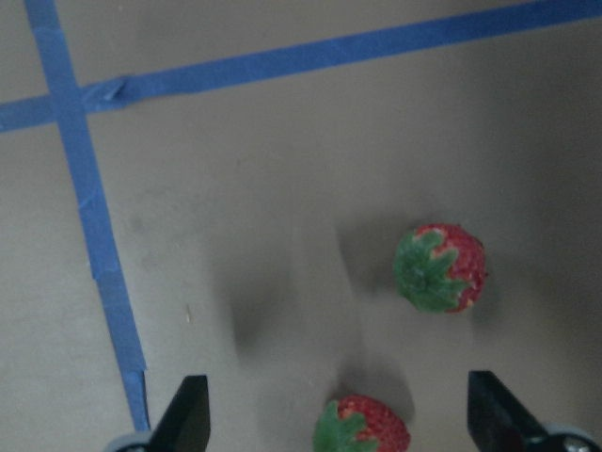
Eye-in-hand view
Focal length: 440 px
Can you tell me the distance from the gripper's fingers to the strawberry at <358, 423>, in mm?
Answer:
About 15 mm.
